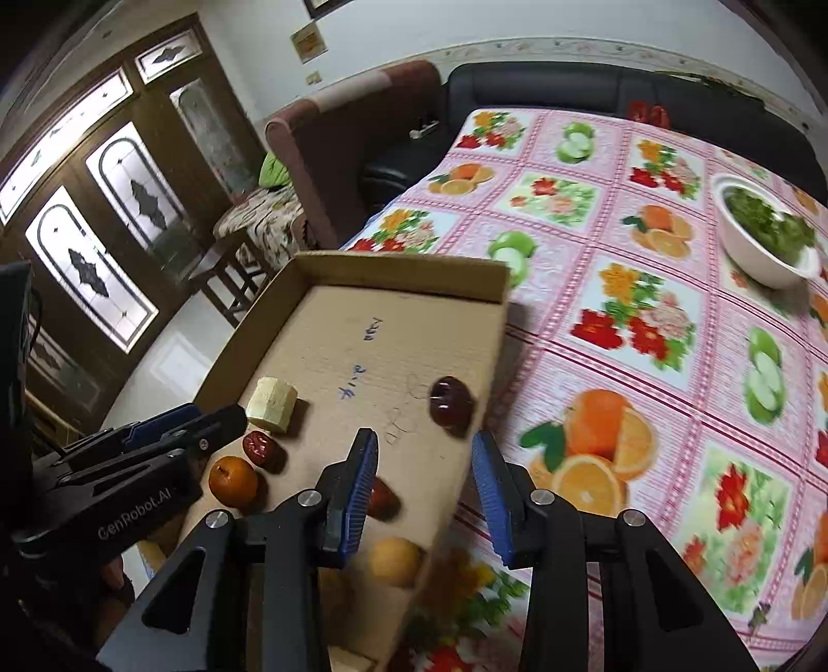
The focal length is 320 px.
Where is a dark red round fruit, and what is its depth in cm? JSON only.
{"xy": [449, 405], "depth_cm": 17.3}
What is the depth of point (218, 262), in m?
1.308
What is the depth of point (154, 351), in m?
2.052
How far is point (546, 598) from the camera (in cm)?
4.5
